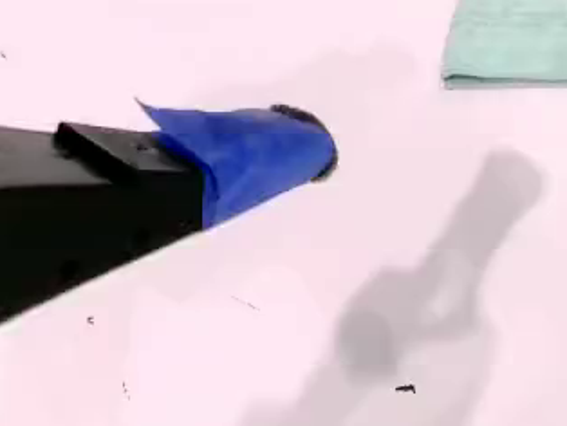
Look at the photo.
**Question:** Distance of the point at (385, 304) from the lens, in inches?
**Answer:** Around 7.3 inches

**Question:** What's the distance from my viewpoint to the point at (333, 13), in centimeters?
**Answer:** Around 22.3 centimeters

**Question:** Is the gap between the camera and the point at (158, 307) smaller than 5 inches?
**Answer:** No

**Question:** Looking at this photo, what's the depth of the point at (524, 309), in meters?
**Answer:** Around 0.159 meters

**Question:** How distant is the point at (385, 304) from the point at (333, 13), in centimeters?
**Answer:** Around 9.6 centimeters

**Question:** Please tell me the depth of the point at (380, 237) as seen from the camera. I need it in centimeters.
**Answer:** Around 19.2 centimeters

